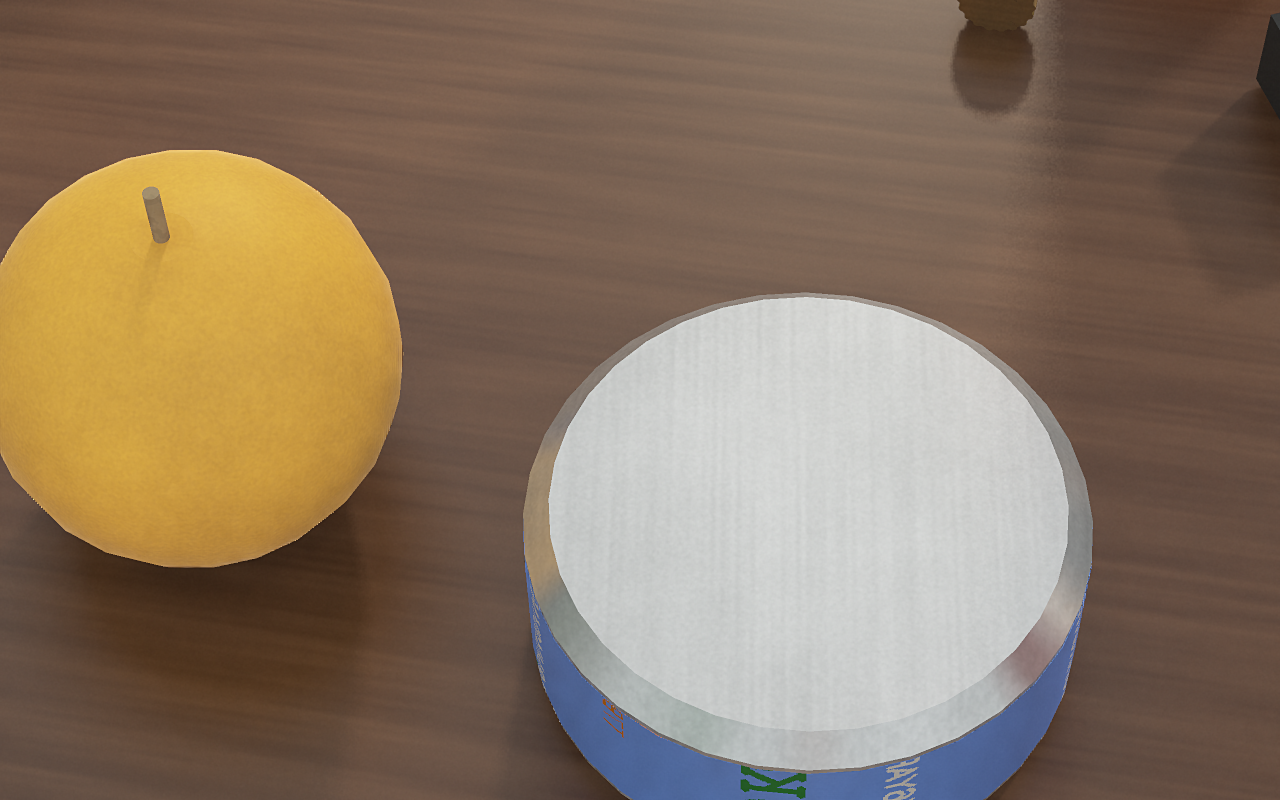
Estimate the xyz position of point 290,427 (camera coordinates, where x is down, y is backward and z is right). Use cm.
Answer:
(0.4, -42.1, -5.2)

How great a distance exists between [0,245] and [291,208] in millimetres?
90

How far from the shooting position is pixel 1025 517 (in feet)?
1.376

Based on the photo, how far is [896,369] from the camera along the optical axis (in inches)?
17.15

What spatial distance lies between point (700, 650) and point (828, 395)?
49 millimetres

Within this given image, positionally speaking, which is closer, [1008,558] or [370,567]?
[1008,558]

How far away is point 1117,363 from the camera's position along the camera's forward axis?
479 millimetres

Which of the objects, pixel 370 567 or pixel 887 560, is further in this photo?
pixel 370 567

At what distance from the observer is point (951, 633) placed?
408 mm

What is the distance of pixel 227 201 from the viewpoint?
42.7cm

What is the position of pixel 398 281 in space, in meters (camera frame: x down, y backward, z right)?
(-0.020, -0.492, -0.042)

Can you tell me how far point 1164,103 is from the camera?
0.512 meters

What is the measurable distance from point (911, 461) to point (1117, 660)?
1.99 inches

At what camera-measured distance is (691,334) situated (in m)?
0.440

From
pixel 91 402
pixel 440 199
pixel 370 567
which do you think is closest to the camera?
pixel 91 402

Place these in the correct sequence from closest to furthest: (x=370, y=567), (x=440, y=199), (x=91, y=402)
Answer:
(x=91, y=402) < (x=370, y=567) < (x=440, y=199)

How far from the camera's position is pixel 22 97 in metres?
0.519

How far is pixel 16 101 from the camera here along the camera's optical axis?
518mm

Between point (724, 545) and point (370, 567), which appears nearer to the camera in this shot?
point (724, 545)

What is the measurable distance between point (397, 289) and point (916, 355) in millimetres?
101

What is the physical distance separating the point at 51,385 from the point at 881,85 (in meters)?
0.172

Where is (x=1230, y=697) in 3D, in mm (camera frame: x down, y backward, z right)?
(46, -441, 92)

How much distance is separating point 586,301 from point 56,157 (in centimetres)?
10.1
